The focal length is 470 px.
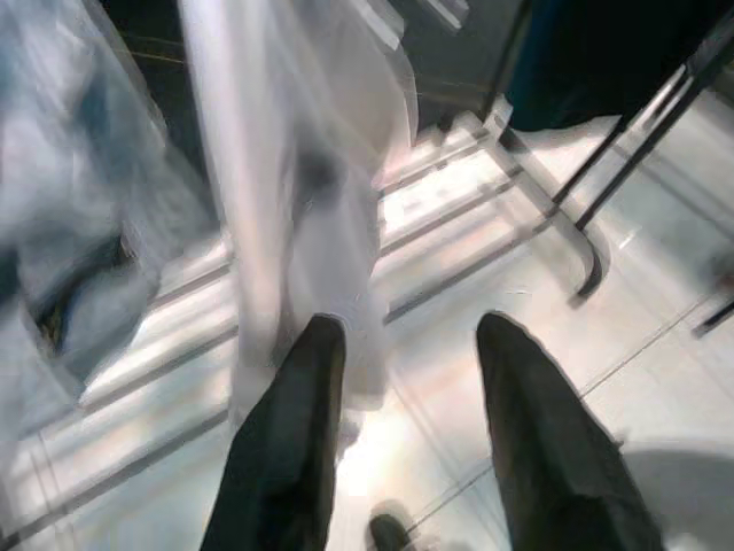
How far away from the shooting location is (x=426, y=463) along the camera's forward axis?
0.706m

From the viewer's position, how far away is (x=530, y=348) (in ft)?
0.291

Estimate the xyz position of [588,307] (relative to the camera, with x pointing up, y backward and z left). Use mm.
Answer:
(-62, -860, -415)

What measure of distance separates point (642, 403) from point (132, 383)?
33.05 inches

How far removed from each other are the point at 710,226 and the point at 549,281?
399 millimetres

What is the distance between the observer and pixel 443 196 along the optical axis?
0.922 meters

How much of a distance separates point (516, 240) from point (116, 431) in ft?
2.471

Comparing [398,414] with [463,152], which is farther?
[463,152]

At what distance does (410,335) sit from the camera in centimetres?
79.2

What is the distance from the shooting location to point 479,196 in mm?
932

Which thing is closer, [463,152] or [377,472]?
[377,472]

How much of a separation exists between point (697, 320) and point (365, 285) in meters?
0.961

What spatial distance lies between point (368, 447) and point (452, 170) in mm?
564

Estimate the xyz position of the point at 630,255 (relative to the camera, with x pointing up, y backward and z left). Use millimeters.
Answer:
(36, -912, -523)

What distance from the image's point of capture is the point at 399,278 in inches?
32.97

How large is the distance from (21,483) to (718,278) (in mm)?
1233

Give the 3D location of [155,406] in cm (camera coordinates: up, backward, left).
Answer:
(-20.0, -69.4, 31.7)

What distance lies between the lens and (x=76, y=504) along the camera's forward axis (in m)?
0.632

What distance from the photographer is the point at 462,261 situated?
0.867 meters

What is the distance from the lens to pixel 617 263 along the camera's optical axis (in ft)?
2.965
